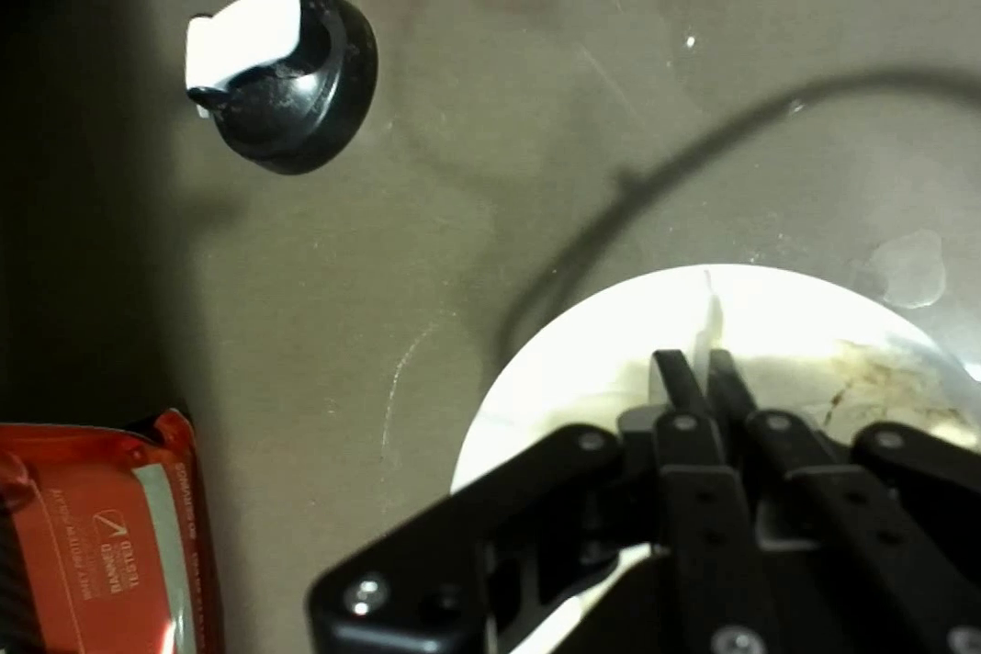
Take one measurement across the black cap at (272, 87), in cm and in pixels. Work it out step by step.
True span ≈ 8.6 cm
Opposite edges: (186, 87), (376, 87)
Span in pixels = 376 - 186 = 190 px
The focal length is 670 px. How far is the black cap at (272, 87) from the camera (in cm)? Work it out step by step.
Distance = focal length * true span / span in pixels = 670 * 8.6 / 190 = 30.3 cm
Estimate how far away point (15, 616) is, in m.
0.25
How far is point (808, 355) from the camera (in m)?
0.17
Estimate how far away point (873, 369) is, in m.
0.17
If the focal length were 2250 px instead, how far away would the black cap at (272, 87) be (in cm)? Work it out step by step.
Distance = focal length * true span / span in pixels = 2250 * 8.6 / 190 = 101.8 cm
